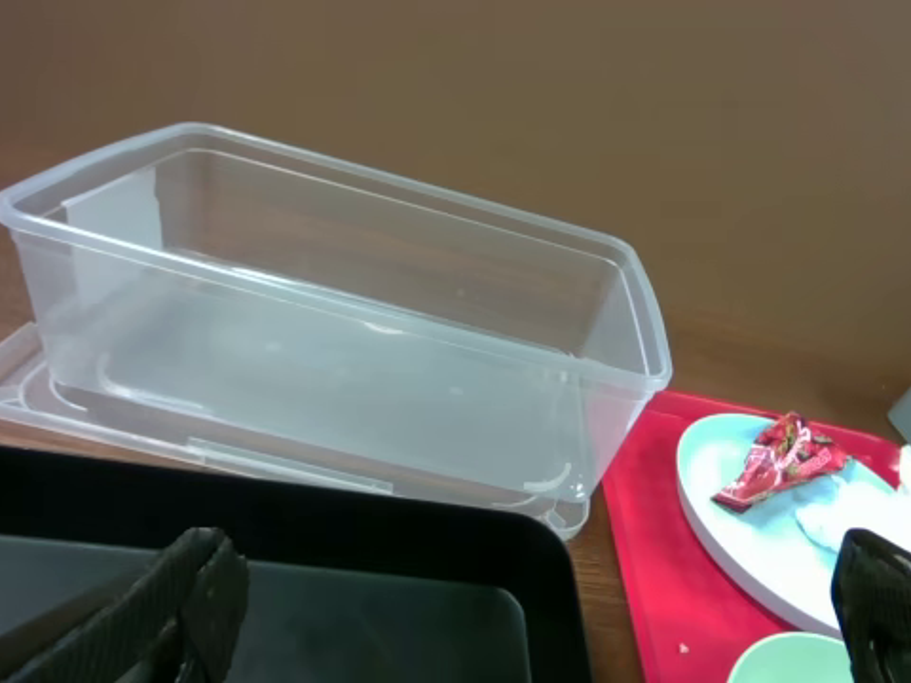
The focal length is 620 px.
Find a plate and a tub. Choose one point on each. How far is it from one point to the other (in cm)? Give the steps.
Plate: at (748, 522), depth: about 38.3 cm
Tub: at (333, 313), depth: about 26.7 cm
Difference in the image plane: about 25.3 cm
Depth difference = 38.3 - 26.7 = 11.6 cm
Distance = sqrt(difference in the image plane^2 + depth difference^2) = sqrt(25.3^2 + 11.6^2) = 27.8 cm
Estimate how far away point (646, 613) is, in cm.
30.5
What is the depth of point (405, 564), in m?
0.28
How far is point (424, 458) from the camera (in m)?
0.33
